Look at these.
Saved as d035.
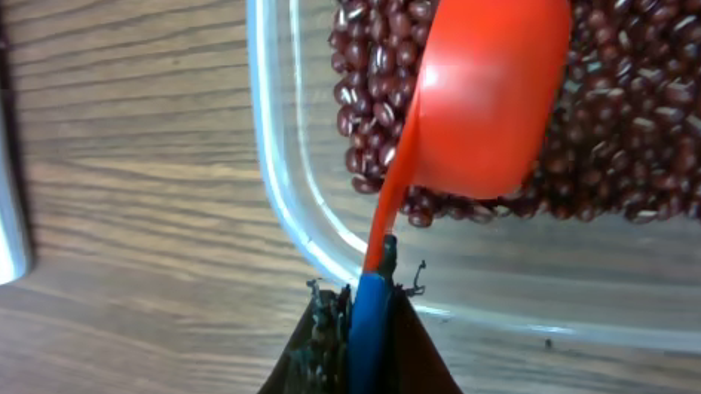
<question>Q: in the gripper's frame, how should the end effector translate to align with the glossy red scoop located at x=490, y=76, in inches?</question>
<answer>Right: 1.0 inches, up: 1.6 inches.</answer>
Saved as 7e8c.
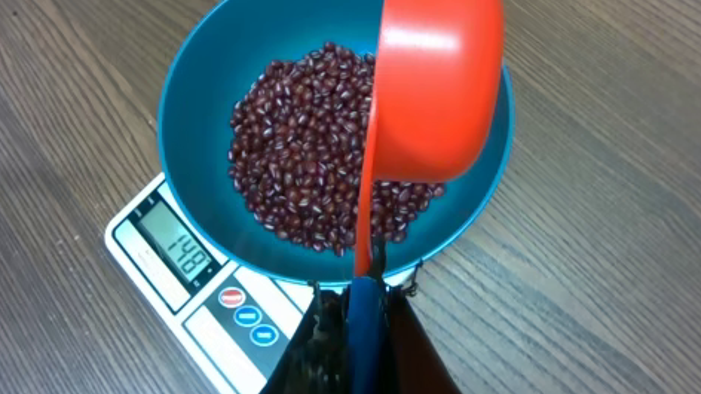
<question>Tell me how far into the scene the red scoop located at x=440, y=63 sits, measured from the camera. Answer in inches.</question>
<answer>About 4.4 inches.</answer>
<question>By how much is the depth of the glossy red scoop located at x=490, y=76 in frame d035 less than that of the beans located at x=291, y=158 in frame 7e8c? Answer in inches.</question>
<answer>6.4 inches.</answer>
